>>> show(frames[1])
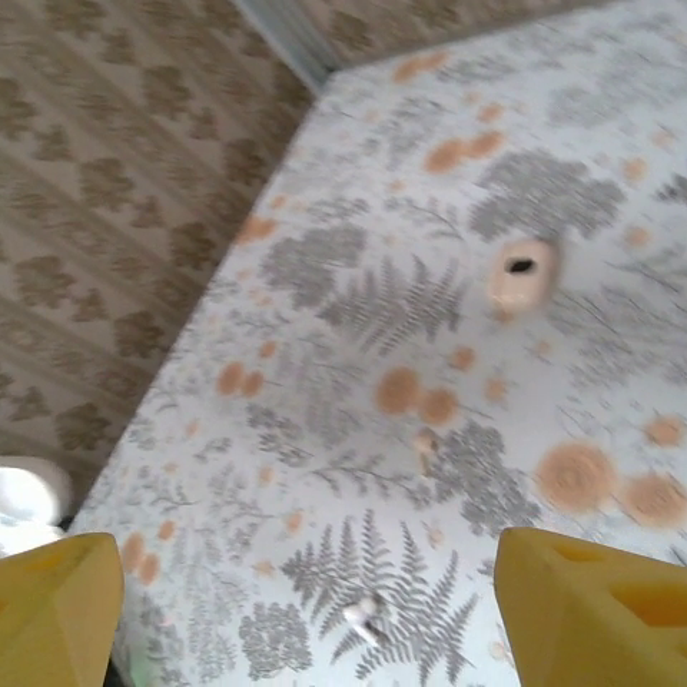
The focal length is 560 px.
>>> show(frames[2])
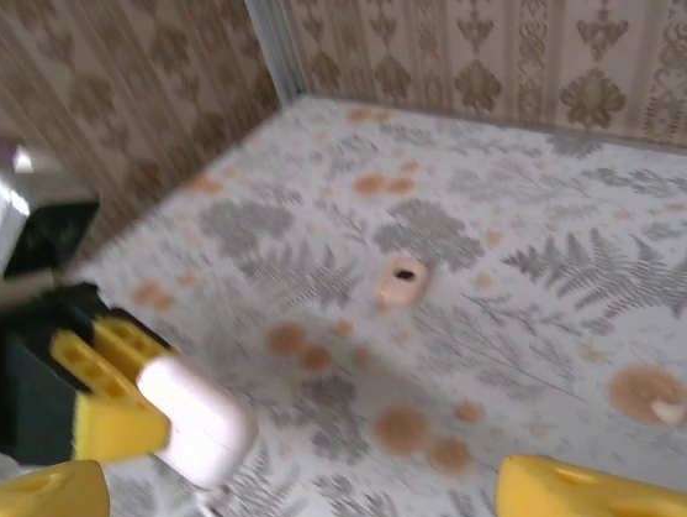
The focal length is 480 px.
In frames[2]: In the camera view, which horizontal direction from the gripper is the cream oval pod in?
Left
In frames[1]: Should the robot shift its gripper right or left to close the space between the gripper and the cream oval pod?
Right
